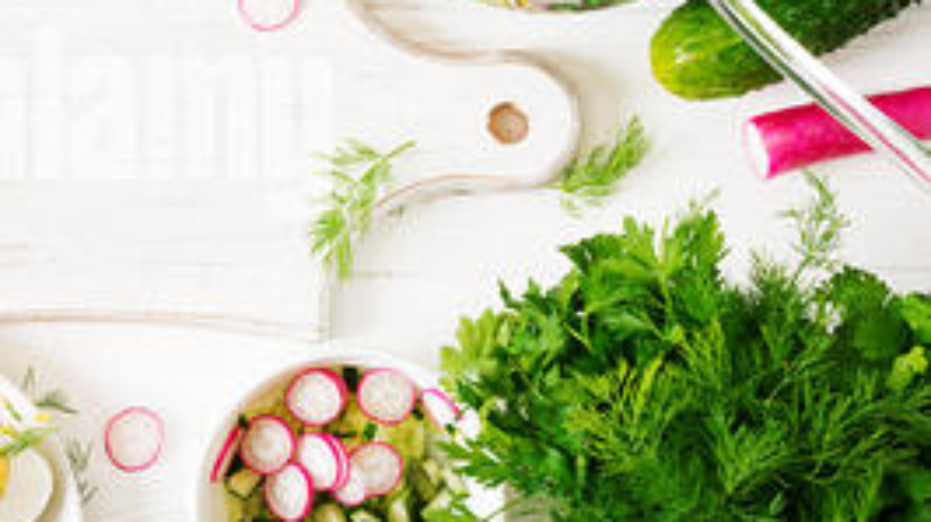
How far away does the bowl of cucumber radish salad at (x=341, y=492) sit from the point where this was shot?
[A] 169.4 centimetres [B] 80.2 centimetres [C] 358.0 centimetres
B
